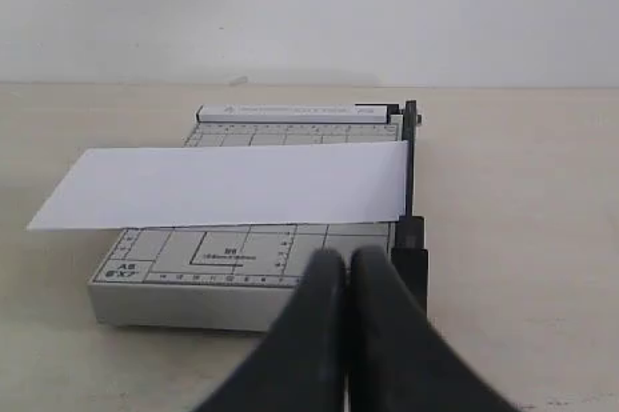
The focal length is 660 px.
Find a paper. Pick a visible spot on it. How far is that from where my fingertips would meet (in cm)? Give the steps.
Where the fingertips would meet: at (347, 293), depth ≈ 12.0 cm
Paper: at (291, 183), depth ≈ 47.0 cm
Forward = object depth - fingertip depth = 47.0 - 12.0 = 35.0 cm
Right of the fingertips ≈ -4.2 cm
Down from the fingertips ≈ 1.4 cm
Total distance = √(forward² + right² + down²) = √(35.0² + (-4.2)² + 1.4²) = 35.3 cm
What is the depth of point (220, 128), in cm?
55.3
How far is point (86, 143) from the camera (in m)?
0.619
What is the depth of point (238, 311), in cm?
37.9
